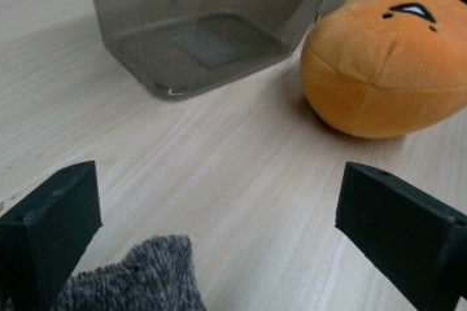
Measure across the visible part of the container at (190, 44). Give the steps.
True size ≈ 19.5 cm
Edge pixels: (109, 49), (293, 49)
Size in pixels = 293 - 109 = 184 px
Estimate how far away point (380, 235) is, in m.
0.080
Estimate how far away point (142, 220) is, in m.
0.175
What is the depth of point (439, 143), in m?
0.251
